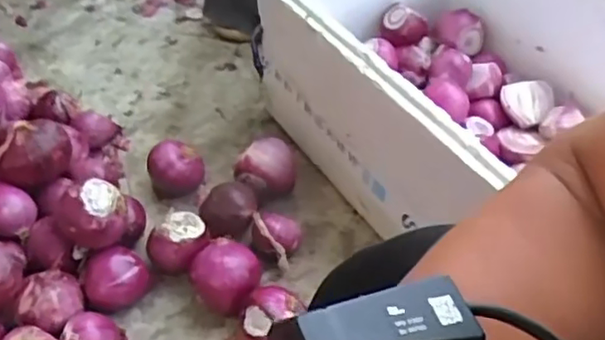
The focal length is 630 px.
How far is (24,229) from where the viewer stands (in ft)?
2.772

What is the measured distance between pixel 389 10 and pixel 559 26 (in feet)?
0.900

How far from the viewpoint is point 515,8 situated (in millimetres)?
1025

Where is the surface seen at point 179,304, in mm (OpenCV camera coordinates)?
(-168, 184, 863)

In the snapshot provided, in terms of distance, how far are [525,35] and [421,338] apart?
3.102 feet

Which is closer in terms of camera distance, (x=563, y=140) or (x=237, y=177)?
(x=563, y=140)

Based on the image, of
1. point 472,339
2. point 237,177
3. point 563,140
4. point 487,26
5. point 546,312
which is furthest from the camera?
point 487,26

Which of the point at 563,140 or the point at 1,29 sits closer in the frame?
the point at 563,140

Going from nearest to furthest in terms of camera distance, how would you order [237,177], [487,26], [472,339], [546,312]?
1. [472,339]
2. [546,312]
3. [237,177]
4. [487,26]

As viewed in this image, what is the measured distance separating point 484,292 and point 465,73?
31.36 inches

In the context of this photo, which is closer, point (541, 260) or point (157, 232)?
point (541, 260)

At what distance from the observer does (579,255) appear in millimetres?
272

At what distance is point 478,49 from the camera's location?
1104 millimetres

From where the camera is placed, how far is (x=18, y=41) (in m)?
1.225

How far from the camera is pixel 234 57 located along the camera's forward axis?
4.003ft

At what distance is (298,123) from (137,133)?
0.903 feet

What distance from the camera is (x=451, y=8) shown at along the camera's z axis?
1.079 meters

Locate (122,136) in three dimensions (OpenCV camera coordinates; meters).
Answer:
(-0.302, -0.056, 1.059)

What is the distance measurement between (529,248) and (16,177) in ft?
2.486

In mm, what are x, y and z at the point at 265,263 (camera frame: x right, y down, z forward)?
(-52, 131, 891)

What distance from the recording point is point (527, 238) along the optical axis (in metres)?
0.276

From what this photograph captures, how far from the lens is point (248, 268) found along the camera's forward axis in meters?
0.822

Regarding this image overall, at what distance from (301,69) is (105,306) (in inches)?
16.92
